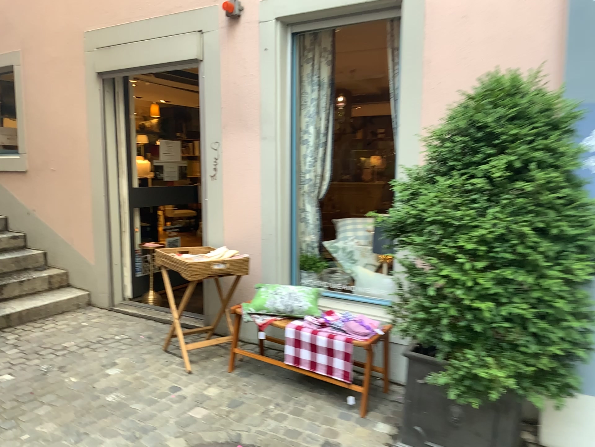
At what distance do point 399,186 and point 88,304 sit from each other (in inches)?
143

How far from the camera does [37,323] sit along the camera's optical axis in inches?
168

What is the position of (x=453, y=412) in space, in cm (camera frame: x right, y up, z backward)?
(76, -89, -235)

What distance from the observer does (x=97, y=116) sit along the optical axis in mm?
4629

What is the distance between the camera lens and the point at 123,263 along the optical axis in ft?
15.8

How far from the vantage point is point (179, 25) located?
398 centimetres

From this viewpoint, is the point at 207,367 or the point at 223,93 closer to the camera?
the point at 207,367

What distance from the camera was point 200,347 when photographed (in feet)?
11.8

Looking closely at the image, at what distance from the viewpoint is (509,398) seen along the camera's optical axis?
7.23ft

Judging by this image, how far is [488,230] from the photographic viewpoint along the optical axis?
1.88 metres

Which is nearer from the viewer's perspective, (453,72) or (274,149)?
(453,72)

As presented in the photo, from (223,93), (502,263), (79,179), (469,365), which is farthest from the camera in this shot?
(79,179)

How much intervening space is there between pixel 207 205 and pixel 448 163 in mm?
2350

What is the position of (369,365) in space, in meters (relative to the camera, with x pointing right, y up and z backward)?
(0.47, -0.86, -3.01)

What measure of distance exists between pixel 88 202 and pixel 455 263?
3870 mm

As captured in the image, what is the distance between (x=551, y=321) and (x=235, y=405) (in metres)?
1.76

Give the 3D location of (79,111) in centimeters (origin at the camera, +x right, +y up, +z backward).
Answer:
(-207, 109, -482)

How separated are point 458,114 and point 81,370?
2.81 metres

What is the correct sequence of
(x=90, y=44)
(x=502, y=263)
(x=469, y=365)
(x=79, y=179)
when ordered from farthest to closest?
(x=79, y=179) > (x=90, y=44) > (x=469, y=365) > (x=502, y=263)

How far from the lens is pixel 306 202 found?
12.6ft

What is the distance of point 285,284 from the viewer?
3721 mm

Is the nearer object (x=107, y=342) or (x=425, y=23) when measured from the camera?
(x=425, y=23)

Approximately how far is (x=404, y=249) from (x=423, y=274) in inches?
12.0
